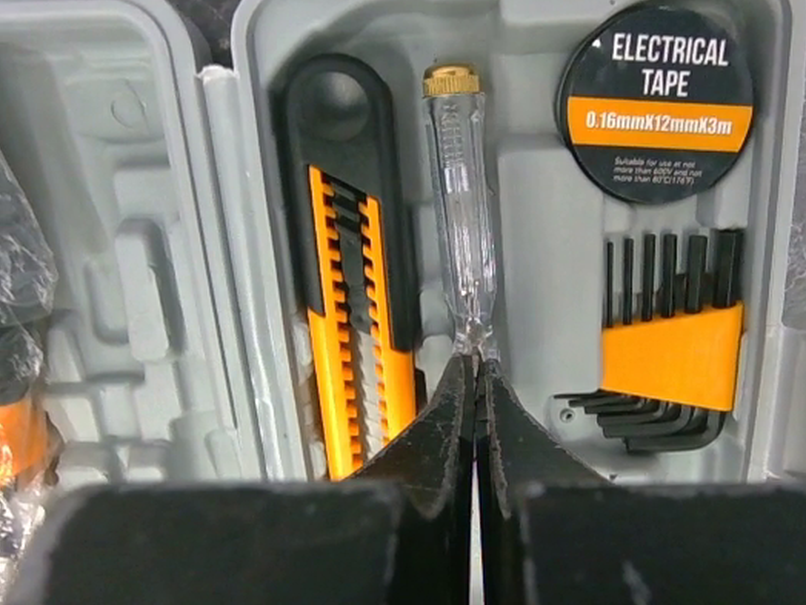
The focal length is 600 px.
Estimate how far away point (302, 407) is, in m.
0.153
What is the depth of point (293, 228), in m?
0.141
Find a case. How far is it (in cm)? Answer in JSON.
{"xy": [139, 147], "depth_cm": 14.6}
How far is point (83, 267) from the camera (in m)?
0.154
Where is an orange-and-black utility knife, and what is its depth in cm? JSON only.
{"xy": [351, 227], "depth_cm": 13.9}
